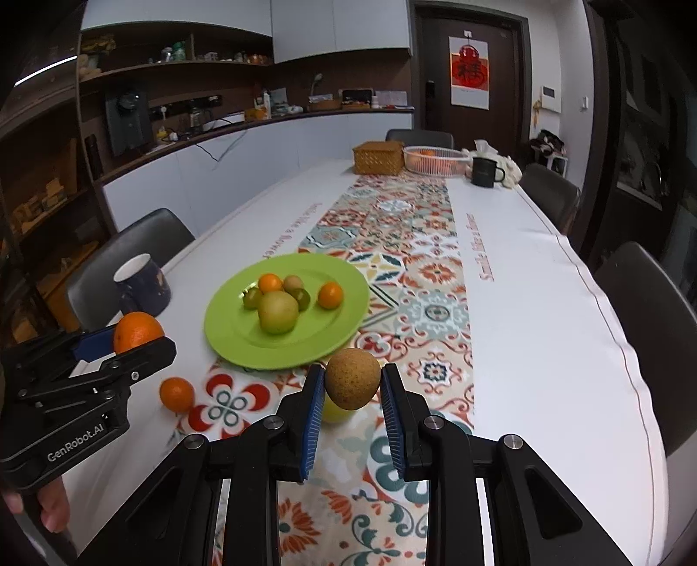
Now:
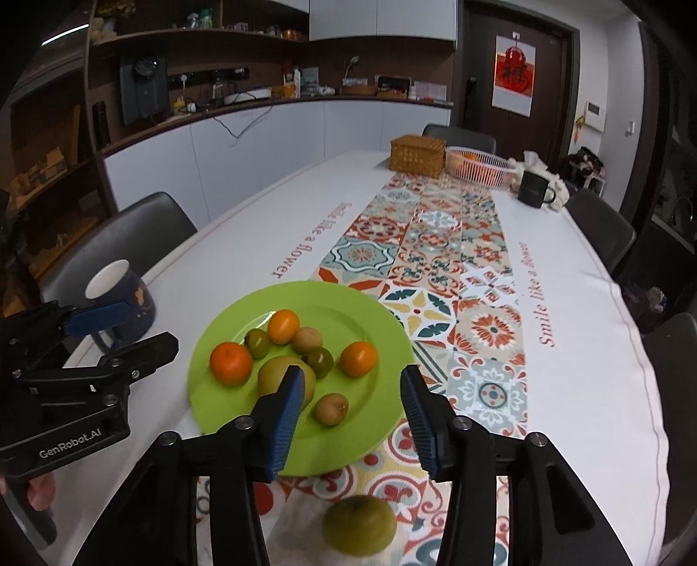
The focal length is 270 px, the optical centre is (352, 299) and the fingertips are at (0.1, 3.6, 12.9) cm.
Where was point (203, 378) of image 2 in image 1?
[214, 323]
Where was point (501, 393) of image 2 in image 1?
[445, 311]
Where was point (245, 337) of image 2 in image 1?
[243, 293]
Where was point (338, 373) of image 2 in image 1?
[316, 308]
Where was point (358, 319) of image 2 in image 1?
[328, 273]
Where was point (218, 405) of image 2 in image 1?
[227, 336]
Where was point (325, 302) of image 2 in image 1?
[303, 266]
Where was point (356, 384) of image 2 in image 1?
[328, 314]
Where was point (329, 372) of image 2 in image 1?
[309, 306]
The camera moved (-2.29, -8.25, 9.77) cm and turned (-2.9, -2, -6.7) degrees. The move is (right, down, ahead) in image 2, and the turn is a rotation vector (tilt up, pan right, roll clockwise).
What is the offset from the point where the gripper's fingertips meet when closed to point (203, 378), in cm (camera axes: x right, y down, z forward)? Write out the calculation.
Same point in image 1: (214, 323)
Lens distortion: too large to triangulate
Depth: about 22.4 cm
Right of the camera: about -14.5 cm
Down from the camera: about 7.6 cm
Offset = (right, down, depth) - fingertips = (-14.5, 7.6, 22.4) - (0.1, 3.6, 12.9) = (-14.6, 4.0, 9.5) cm
Between the fingers? no
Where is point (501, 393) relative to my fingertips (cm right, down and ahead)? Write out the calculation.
Same point in image 1: (445, 311)
Lens distortion: too large to triangulate
Depth: about 23.1 cm
Right of the camera: about 15.1 cm
Down from the camera: about 9.5 cm
Offset = (right, down, depth) - fingertips = (15.1, 9.5, 23.1) - (0.1, 3.6, 12.9) = (15.0, 5.9, 10.2) cm
Between the fingers? no
